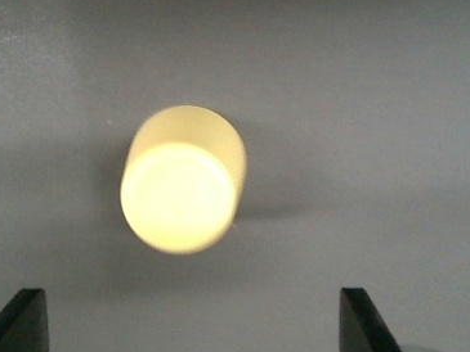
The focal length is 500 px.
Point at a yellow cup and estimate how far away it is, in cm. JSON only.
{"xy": [184, 172], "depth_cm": 24.3}
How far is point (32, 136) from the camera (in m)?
0.327
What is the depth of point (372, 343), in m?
0.117
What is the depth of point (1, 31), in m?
0.316
